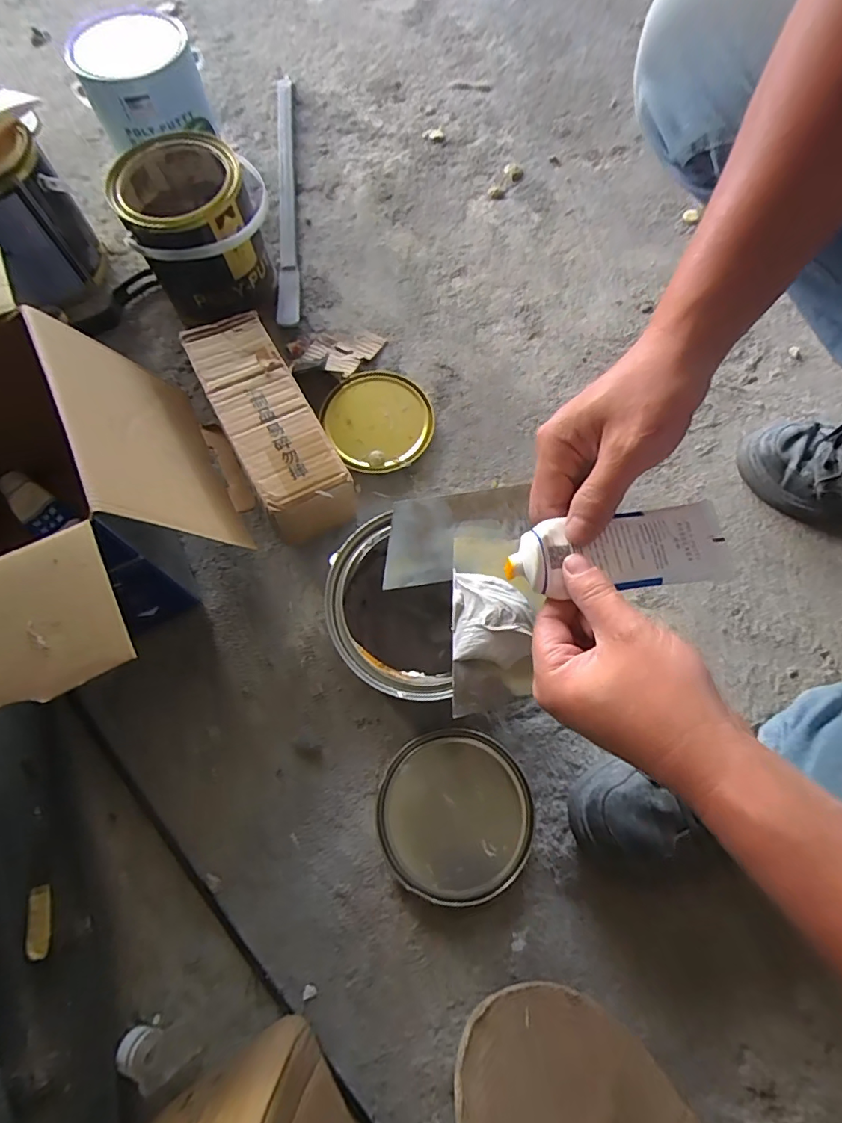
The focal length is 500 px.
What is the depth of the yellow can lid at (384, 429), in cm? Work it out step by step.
Opposite edges: (320, 422), (435, 422)
True size ~ 14.5 cm
Size in the image = 435 - 320 = 115 px
Depth = focal length * true size / size in the image = 500 * 14.5 / 115 = 63.0 cm
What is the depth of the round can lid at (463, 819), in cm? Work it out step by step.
Opposite edges: (454, 729), (454, 908)
True size ~ 17.4 cm
Size in the image = 908 - 729 = 179 px
Depth = focal length * true size / size in the image = 500 * 17.4 / 179 = 48.6 cm
